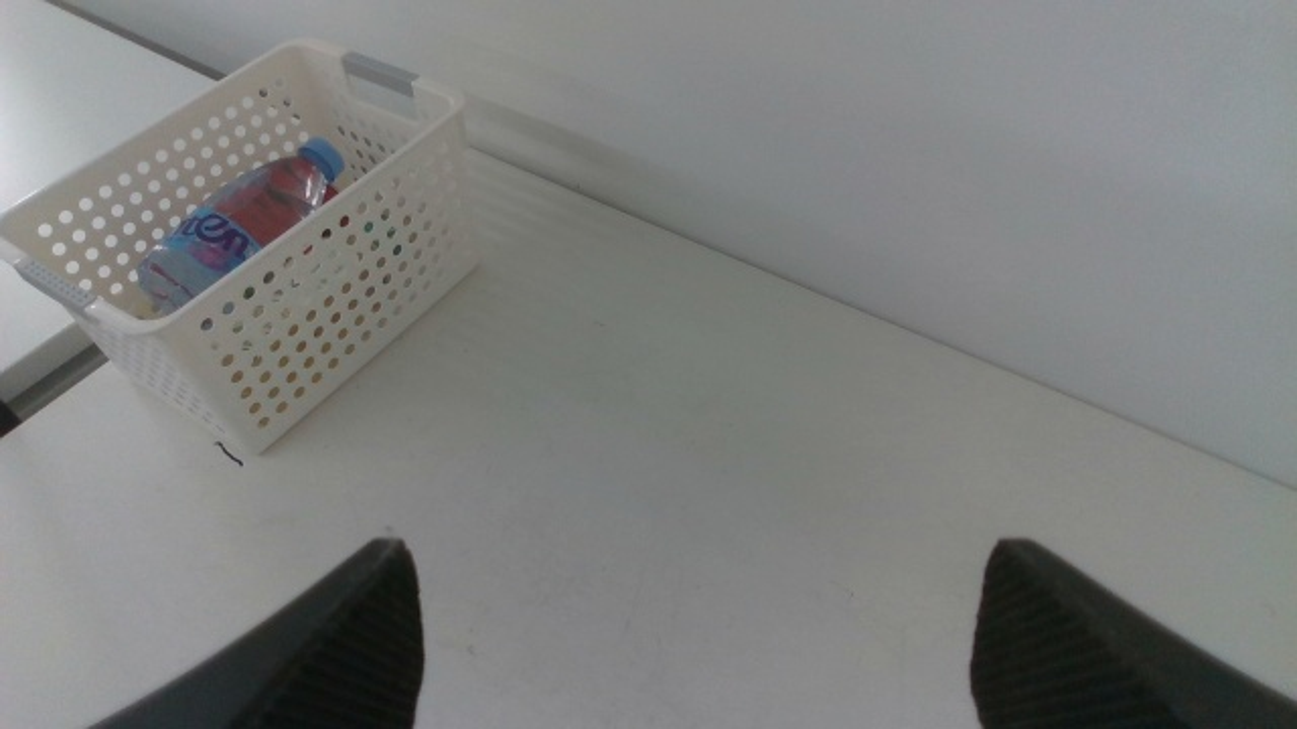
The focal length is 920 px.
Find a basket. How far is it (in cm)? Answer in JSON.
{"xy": [258, 347], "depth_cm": 56.8}
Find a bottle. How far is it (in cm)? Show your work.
Pixel: (276, 193)
Edge pixels: (143, 289), (336, 151)
Span in pixels = √((336 - 143)² + (289 - 151)²) = 237 px
True span ≈ 16.3 cm
Depth = focal length · true span / span in pixels = 920 · 16.3 / 237 = 63.3 cm
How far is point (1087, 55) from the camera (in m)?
0.475
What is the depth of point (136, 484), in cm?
61.6
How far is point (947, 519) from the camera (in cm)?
57.8
